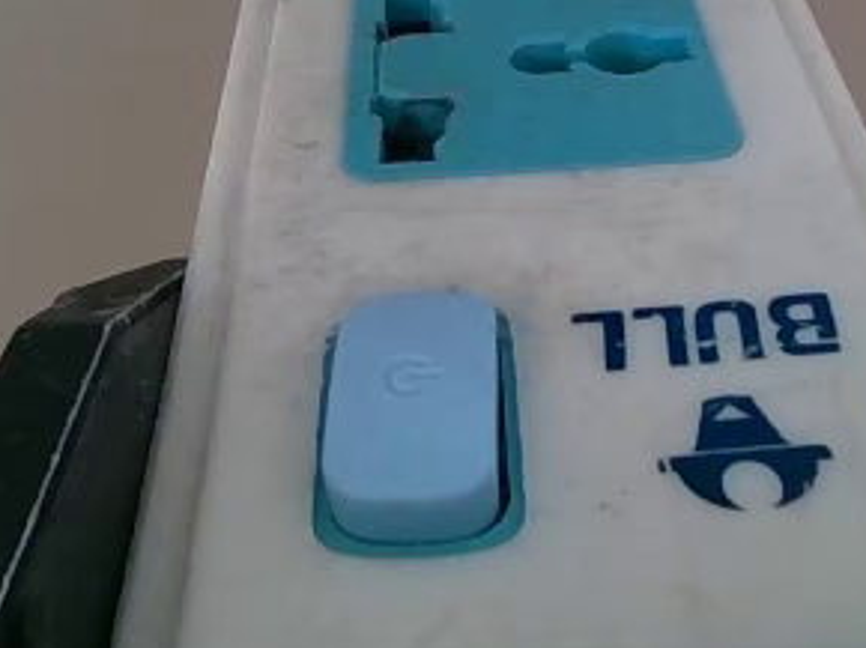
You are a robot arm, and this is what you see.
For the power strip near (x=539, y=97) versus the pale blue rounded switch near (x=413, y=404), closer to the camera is the pale blue rounded switch.
